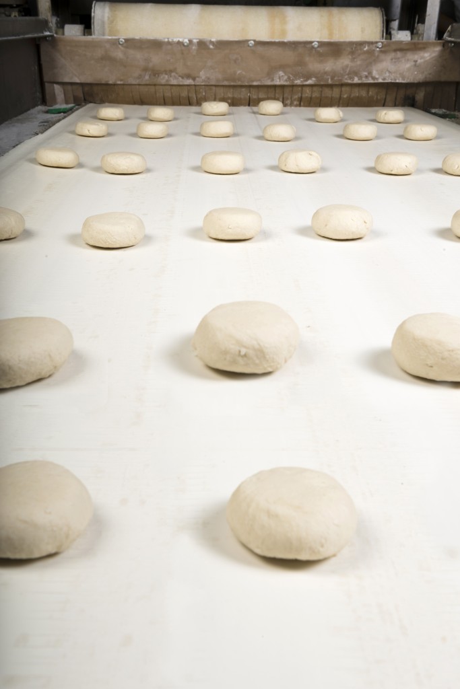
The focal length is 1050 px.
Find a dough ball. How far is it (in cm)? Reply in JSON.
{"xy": [291, 513], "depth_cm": 88.5}
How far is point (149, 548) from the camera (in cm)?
90.0
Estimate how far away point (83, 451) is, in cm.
102.0
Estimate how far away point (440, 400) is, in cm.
113.3
